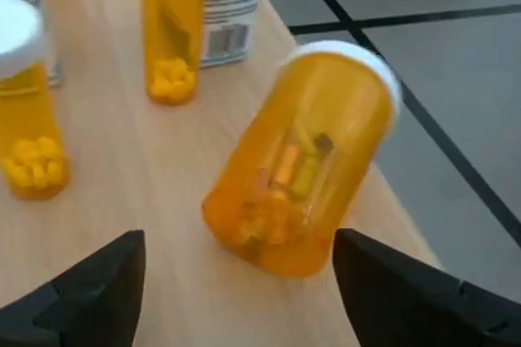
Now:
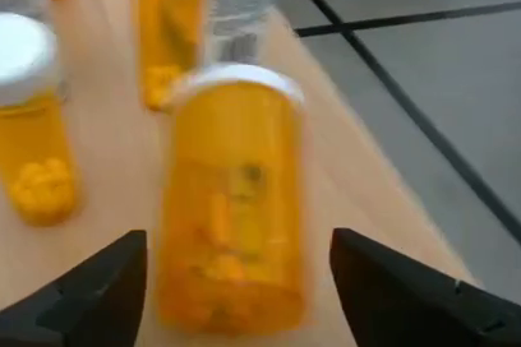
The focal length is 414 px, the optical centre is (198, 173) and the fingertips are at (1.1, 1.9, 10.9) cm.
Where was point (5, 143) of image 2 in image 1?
out of view
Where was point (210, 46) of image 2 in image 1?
[204, 37]
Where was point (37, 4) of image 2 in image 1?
out of view
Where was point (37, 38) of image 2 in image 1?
[28, 22]
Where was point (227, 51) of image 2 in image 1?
[220, 42]
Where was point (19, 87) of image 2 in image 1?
[10, 62]
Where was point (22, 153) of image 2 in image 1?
[14, 130]
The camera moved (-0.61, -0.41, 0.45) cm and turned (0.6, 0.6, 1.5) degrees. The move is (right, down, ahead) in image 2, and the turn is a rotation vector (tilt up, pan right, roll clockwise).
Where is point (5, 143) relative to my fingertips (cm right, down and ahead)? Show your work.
Match in image 1: out of view, so can't triangulate
Depth by eye: about 10.4 cm
Right of the camera = (x - centre x) * depth / focal length = (5 - 198) * 10.4 / 414 = -4.8 cm
Down from the camera = (y - centre y) * depth / focal length = (143 - 173) * 10.4 / 414 = -0.8 cm
Offset = (right, down, depth) - fingertips = (-4.8, -0.8, 10.4) - (1.1, 1.9, 10.9) = (-5.9, -2.7, -0.5) cm
Is that point where the fingertips would close? no
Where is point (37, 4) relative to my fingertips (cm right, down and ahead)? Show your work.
Match in image 1: out of view, so can't triangulate
Depth by eye: about 13.1 cm
Right of the camera = (x - centre x) * depth / focal length = (37 - 198) * 13.1 / 414 = -5.1 cm
Down from the camera = (y - centre y) * depth / focal length = (4 - 173) * 13.1 / 414 = -5.3 cm
Offset = (right, down, depth) - fingertips = (-5.1, -5.3, 13.1) - (1.1, 1.9, 10.9) = (-6.2, -7.2, 2.2) cm
Is that point where the fingertips would close? no
